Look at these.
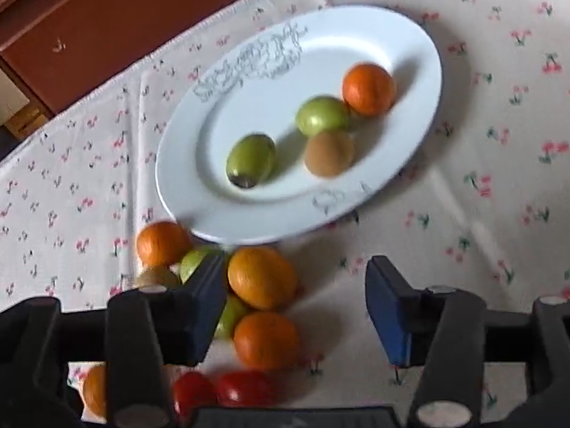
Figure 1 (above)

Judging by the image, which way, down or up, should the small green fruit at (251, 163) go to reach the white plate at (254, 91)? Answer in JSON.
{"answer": "up"}
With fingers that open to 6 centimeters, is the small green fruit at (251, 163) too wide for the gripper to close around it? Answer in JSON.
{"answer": false}
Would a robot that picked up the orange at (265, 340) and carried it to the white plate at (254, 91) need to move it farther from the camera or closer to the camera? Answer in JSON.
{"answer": "farther"}
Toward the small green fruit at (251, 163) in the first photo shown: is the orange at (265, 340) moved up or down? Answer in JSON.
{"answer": "up"}
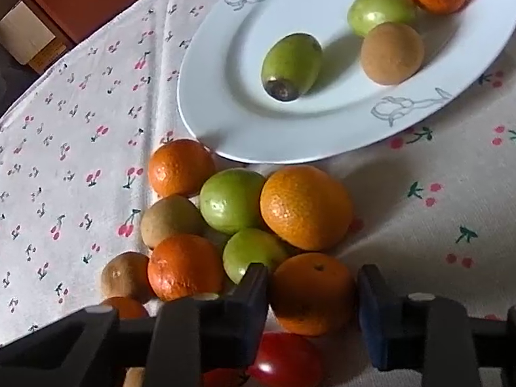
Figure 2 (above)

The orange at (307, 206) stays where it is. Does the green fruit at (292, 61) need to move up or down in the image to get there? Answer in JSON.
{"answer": "down"}
